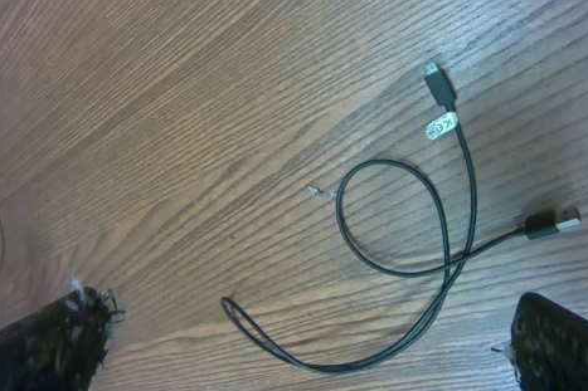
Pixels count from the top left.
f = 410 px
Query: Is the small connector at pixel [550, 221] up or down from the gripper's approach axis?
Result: down
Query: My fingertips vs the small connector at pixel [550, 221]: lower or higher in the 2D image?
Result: lower
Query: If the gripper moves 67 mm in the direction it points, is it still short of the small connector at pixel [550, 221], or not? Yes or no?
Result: yes
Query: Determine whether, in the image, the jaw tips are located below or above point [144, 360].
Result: above
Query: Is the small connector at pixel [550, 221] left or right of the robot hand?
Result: right
